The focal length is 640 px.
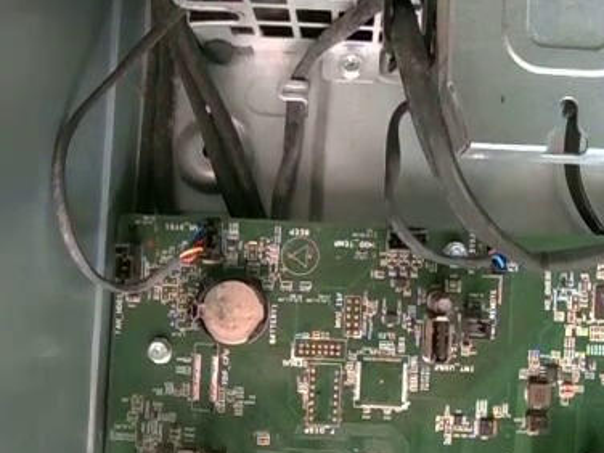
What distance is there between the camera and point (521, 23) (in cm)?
12.7

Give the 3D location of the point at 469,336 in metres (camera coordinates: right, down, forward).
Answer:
(0.054, 0.035, 0.201)

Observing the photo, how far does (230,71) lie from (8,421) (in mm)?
138

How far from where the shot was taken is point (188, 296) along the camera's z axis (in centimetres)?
21.0

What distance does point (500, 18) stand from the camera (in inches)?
5.03

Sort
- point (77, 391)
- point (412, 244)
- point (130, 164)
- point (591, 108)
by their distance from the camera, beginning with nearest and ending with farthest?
point (591, 108)
point (412, 244)
point (77, 391)
point (130, 164)

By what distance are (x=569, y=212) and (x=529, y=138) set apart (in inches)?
4.11

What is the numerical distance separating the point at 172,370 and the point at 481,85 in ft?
0.44

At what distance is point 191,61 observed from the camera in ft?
0.72

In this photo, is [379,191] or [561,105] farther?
[379,191]

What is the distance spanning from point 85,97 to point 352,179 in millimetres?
89

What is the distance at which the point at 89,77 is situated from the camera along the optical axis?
0.631ft

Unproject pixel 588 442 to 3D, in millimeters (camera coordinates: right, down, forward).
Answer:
(93, 70, 197)

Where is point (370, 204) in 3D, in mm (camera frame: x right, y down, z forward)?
(24, -7, 223)

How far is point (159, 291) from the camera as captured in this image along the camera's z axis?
0.691ft

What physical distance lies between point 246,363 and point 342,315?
0.04 meters

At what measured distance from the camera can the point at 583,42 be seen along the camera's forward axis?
4.96 inches

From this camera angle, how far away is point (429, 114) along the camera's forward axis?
0.14 m

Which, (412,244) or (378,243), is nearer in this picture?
(412,244)

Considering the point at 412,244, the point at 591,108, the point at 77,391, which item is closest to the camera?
the point at 591,108

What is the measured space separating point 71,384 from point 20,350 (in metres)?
0.03

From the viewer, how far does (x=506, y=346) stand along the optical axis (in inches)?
7.93
